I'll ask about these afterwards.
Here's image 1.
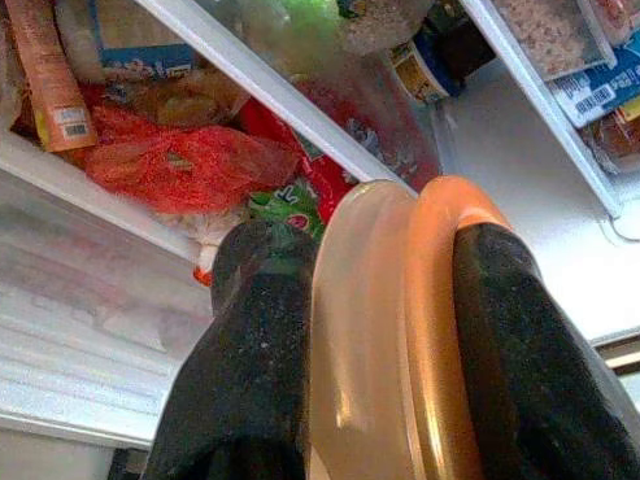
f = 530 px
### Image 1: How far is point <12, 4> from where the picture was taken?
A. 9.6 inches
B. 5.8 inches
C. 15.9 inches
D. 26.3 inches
C

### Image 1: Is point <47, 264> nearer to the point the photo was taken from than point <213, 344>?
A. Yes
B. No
B

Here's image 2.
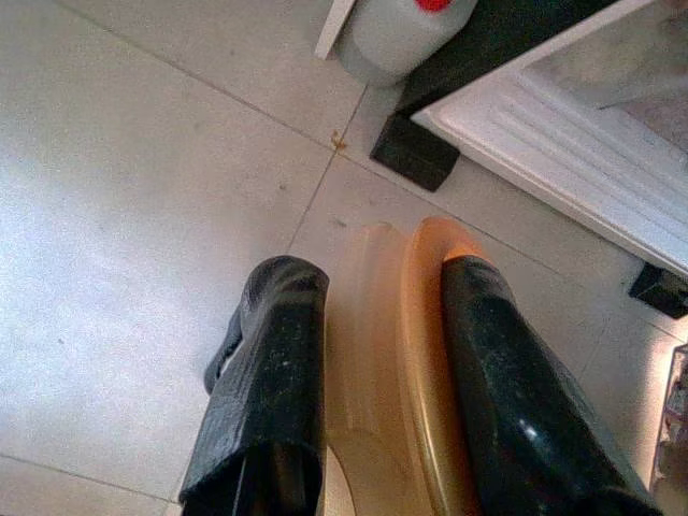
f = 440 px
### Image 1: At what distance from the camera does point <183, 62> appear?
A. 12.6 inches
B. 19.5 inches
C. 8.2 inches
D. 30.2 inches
B

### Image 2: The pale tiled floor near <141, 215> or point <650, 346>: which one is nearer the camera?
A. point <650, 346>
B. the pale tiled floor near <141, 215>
B

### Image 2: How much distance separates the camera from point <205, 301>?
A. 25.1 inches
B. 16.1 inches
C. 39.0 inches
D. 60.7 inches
A

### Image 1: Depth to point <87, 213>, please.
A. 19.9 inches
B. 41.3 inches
A

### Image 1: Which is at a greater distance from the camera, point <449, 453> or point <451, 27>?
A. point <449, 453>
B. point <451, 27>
B

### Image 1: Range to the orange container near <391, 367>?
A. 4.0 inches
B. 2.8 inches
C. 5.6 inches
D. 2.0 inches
B

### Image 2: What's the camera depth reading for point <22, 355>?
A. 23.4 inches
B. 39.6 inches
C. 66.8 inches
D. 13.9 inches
A

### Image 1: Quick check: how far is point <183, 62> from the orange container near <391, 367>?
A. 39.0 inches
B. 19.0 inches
B

